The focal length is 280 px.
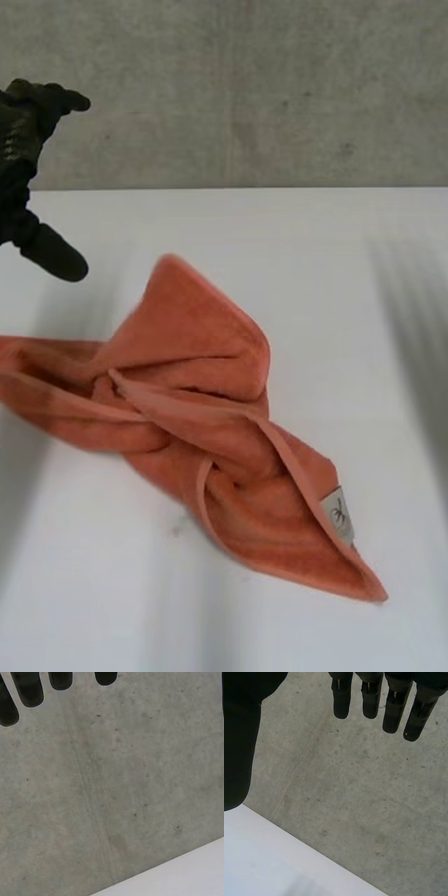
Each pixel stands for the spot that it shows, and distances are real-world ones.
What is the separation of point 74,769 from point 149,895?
1.114 feet

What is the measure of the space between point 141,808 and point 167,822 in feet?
0.292

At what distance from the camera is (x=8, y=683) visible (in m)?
0.640

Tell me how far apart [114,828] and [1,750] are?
1.086 feet

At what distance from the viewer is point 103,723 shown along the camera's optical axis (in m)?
0.714

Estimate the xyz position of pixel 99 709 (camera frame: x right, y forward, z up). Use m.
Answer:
(-0.032, 0.711, 0.190)

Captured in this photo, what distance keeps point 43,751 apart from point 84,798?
15.0cm

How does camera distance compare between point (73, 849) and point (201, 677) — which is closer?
point (73, 849)

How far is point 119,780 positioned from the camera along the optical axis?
28.48 inches

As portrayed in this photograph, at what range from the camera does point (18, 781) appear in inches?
25.32

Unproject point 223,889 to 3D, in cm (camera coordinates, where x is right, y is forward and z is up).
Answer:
(21.6, 53.3, -20.6)

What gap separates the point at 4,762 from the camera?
0.634 metres

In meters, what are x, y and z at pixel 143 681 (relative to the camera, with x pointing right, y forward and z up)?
(0.084, 0.753, 0.278)

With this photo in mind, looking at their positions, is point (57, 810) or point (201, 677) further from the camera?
point (201, 677)

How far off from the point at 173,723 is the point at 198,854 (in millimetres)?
369

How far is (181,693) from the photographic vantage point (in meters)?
0.792

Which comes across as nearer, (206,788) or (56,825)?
(56,825)

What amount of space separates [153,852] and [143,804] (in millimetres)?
134

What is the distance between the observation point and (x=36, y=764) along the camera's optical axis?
65.7cm

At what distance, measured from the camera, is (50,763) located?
668mm

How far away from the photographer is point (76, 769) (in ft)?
2.255
